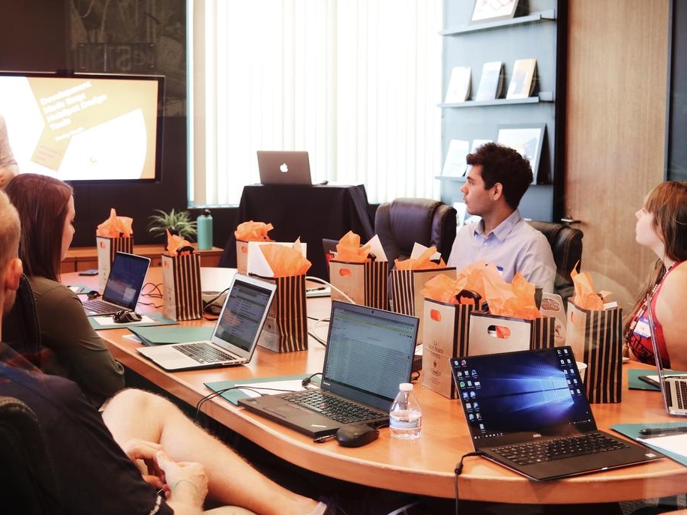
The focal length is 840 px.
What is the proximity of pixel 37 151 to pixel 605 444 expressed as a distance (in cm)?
447

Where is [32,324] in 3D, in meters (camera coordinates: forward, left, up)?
(2.07, 0.76, -0.16)

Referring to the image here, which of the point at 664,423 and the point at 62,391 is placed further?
the point at 664,423

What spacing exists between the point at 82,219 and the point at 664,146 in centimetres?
370

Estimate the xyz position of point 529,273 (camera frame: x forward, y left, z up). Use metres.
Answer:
(3.40, -0.75, -0.07)

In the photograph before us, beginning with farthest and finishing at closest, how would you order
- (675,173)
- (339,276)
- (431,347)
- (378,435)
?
(675,173) → (339,276) → (431,347) → (378,435)

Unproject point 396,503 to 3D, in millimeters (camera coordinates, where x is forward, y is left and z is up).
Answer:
(1897, -119, -553)

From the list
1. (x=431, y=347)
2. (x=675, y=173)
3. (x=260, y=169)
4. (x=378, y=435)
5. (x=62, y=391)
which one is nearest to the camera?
(x=62, y=391)

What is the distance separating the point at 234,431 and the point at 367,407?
34cm

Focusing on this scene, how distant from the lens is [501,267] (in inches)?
136

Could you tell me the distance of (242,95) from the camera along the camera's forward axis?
626cm

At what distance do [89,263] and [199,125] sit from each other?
145 centimetres

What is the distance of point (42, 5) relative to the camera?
5486 millimetres

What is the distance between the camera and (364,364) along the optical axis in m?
2.07

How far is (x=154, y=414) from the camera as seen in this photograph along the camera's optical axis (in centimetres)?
221

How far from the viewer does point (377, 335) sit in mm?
2058

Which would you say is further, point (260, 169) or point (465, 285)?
point (260, 169)

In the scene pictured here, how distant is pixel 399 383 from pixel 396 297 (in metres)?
0.75

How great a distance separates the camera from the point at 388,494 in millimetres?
1881

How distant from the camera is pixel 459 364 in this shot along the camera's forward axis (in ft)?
5.92

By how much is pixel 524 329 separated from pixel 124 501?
0.99 metres

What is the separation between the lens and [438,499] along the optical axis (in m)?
1.82

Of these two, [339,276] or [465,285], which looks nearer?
[465,285]
